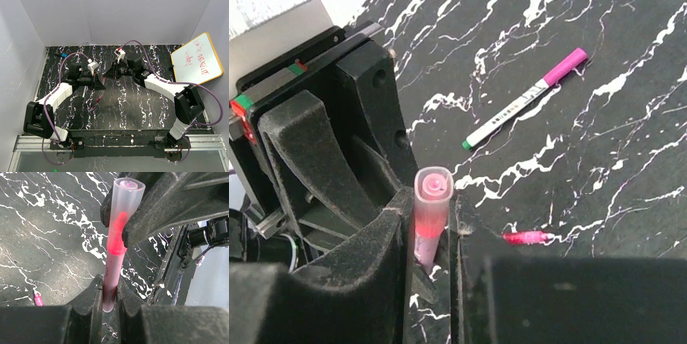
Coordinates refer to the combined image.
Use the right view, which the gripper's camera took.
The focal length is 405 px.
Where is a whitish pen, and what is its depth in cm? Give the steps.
Location: (514, 106)
Endpoints: (464, 147), (584, 51)
Size in pixels = √((584 − 464)² + (147 − 51)²) = 154 px
Physical size ≈ 14.1 cm
Distance = focal length × physical size ÷ size in pixels = 405 × 14.1 ÷ 154 = 37.1 cm
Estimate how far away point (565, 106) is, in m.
0.36
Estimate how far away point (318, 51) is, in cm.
16.5
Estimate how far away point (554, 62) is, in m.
0.38
